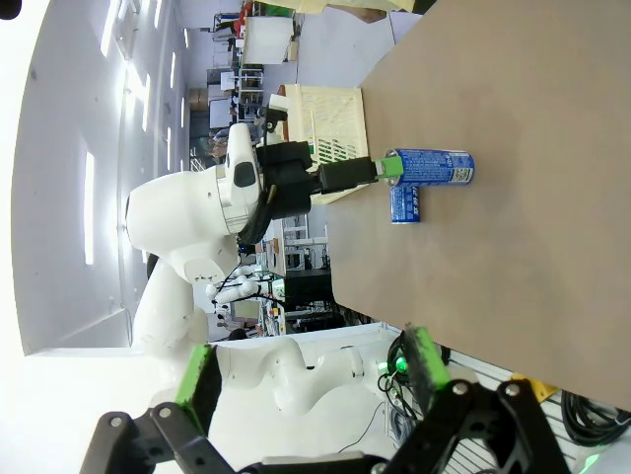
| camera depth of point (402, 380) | 90.9 centimeters |
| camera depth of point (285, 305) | 306.7 centimeters |
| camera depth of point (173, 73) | 498.4 centimeters |
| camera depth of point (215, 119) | 524.3 centimeters |
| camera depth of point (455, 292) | 55.0 centimeters |
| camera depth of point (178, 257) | 42.4 centimeters |
